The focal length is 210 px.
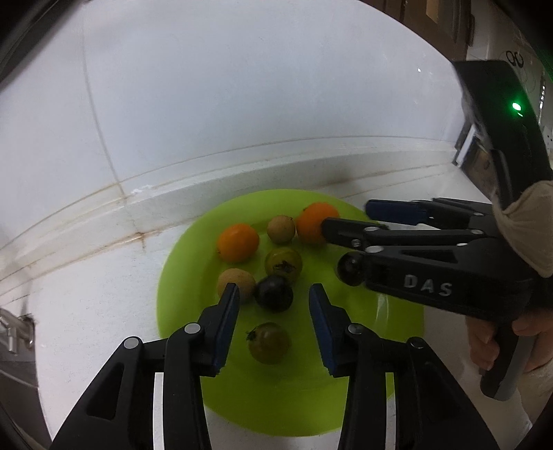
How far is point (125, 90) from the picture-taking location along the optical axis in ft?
0.348

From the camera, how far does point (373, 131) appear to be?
0.830ft

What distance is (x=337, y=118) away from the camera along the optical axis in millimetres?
216

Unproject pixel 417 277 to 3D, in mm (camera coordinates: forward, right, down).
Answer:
(67, 55, 16)

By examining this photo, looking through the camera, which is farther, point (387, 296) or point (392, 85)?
point (392, 85)

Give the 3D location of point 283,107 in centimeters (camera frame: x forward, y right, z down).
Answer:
(18.2, 0.9, -12.5)

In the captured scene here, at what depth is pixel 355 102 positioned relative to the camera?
0.205 m

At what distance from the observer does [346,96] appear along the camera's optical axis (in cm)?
19.6

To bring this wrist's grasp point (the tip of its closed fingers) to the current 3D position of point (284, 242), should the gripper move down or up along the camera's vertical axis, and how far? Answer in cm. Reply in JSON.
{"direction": "up", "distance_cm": 2.8}

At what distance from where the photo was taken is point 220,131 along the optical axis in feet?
0.577

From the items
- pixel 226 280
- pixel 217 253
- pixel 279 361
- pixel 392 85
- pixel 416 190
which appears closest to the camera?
pixel 279 361

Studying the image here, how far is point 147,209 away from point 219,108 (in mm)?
118

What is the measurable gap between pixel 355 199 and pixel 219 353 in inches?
9.51

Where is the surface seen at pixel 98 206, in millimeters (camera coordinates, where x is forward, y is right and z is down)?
(159, -178, -29)

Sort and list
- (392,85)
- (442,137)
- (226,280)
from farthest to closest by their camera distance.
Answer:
(442,137)
(392,85)
(226,280)

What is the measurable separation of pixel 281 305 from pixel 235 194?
0.426ft

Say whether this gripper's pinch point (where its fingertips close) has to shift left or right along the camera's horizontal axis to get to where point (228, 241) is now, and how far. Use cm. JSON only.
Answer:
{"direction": "left", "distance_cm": 3.5}

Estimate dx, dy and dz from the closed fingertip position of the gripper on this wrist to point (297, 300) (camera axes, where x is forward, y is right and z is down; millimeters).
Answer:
(32, 19, 17)

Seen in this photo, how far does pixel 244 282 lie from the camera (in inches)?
5.83

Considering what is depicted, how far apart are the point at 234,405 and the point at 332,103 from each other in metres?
0.284

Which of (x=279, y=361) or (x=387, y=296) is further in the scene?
(x=387, y=296)

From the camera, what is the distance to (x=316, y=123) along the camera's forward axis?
0.211 meters

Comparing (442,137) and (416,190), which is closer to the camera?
(416,190)

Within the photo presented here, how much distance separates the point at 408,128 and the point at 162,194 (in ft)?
1.228

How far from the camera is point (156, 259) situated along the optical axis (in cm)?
18.4

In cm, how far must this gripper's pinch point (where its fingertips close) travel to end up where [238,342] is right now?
4.9

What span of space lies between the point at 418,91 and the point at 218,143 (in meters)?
0.312
